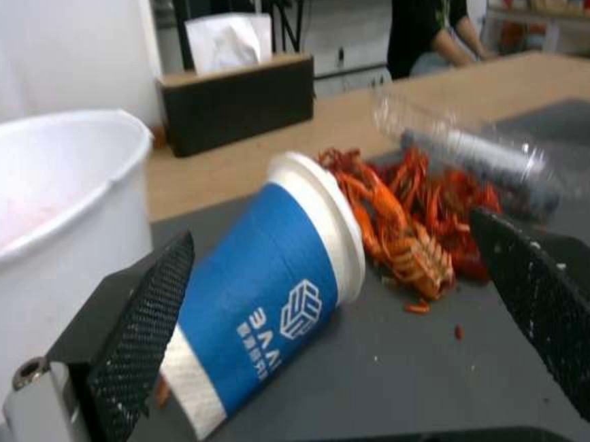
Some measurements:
how wide would u say the blue paper cup near x=288, y=264 is
(Unit: mm) Return JSON.
Answer:
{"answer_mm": 73}
Guess how far the blue paper cup near x=288, y=264 is from the lens. (Unit: mm) Return JSON.
Answer:
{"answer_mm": 185}
